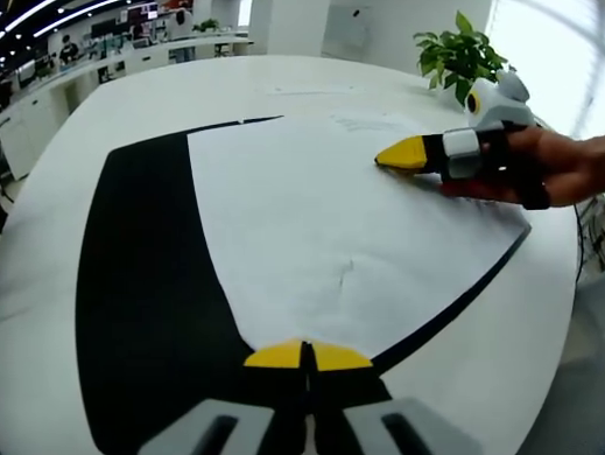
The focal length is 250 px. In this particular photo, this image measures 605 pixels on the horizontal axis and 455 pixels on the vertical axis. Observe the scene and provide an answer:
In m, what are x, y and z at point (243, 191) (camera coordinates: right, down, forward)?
(-0.050, -0.030, 0.202)

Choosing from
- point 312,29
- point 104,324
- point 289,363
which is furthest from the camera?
point 312,29

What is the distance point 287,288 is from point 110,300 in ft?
0.394

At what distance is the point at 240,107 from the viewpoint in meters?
0.348

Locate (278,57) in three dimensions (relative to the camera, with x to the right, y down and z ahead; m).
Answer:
(-0.099, -0.674, 0.805)

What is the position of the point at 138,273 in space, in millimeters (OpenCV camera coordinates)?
(-111, 31, 137)

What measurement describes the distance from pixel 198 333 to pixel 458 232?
8.66 inches

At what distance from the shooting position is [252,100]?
377 mm

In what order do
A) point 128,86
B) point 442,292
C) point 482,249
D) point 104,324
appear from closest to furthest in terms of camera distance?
point 104,324, point 442,292, point 482,249, point 128,86

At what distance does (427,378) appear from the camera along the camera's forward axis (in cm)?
11.3

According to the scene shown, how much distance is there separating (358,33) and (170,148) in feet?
10.830

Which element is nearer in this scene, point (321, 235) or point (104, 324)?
point (104, 324)

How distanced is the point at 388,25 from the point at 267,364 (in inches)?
126.77

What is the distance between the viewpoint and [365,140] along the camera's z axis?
0.291 m

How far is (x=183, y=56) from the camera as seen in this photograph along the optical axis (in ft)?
10.138

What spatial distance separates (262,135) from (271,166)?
0.224ft

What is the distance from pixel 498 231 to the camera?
0.202m

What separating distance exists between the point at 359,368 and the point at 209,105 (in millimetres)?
411

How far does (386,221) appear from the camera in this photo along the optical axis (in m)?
0.192

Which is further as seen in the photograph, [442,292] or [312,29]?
[312,29]

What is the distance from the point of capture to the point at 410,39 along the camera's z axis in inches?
74.61

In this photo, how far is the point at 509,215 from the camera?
22.7 cm

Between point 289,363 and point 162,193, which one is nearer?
point 289,363
